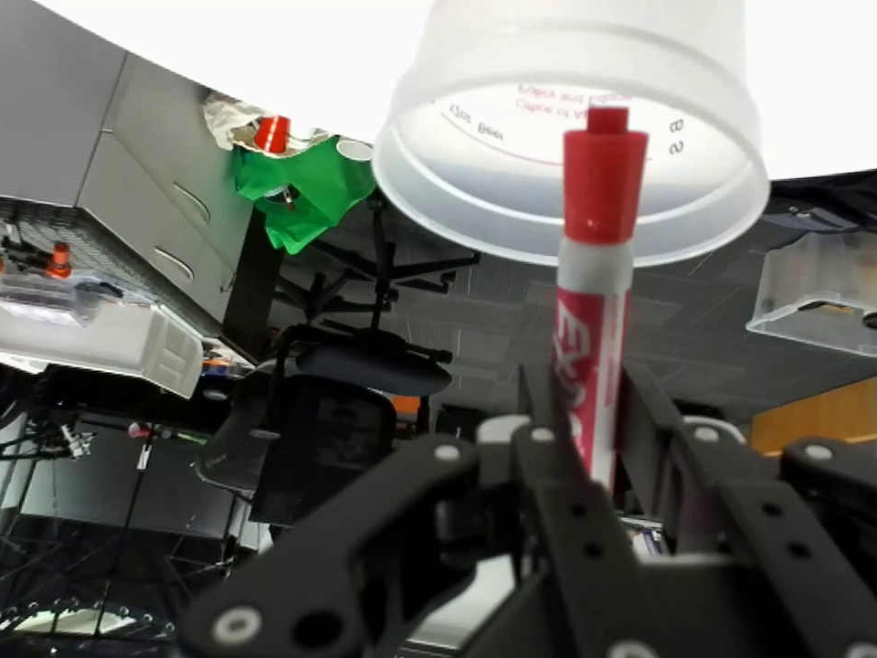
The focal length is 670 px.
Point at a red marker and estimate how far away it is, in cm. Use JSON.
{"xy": [604, 147], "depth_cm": 13.7}
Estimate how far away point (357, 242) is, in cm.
256.6
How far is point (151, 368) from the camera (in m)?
1.641
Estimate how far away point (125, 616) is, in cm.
428.0
